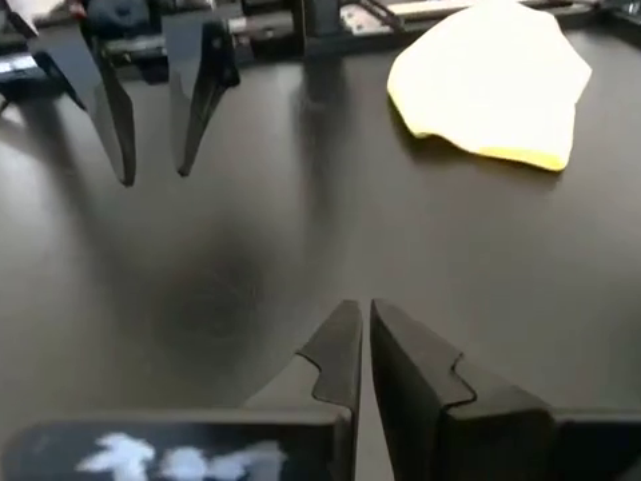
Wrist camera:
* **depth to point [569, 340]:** 22 cm
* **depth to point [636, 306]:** 23 cm
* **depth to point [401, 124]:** 39 cm
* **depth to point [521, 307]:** 24 cm
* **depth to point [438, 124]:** 35 cm
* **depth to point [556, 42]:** 37 cm
